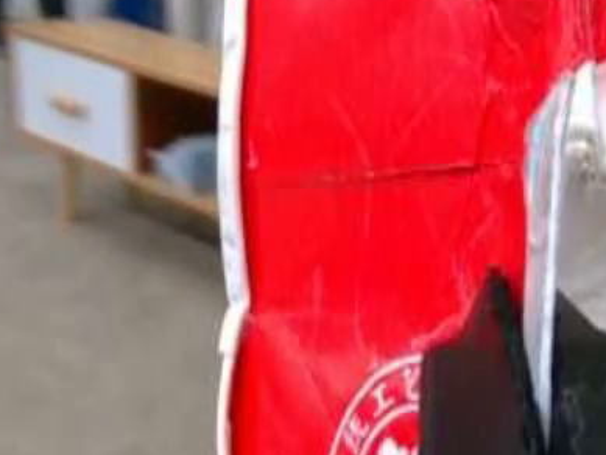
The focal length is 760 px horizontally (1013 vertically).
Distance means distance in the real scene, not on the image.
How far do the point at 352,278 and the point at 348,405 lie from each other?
0.75 inches

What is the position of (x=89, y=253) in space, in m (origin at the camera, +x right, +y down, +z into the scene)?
(-0.511, 0.054, 2.009)

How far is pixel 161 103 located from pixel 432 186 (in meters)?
1.852

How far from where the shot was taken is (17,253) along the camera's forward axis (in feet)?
6.530

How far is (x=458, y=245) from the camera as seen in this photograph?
140 mm

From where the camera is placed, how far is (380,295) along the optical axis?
0.147 m

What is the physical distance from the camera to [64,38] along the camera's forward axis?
208.9 cm

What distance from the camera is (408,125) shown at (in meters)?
0.144

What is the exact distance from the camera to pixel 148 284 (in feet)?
6.098

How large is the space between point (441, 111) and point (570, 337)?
4.3 cm

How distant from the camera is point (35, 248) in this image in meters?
2.033

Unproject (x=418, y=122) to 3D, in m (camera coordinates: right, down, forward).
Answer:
(0.022, -0.015, 0.143)

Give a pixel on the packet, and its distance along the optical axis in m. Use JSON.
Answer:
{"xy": [387, 215], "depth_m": 0.145}

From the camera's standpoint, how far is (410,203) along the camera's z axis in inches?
5.64
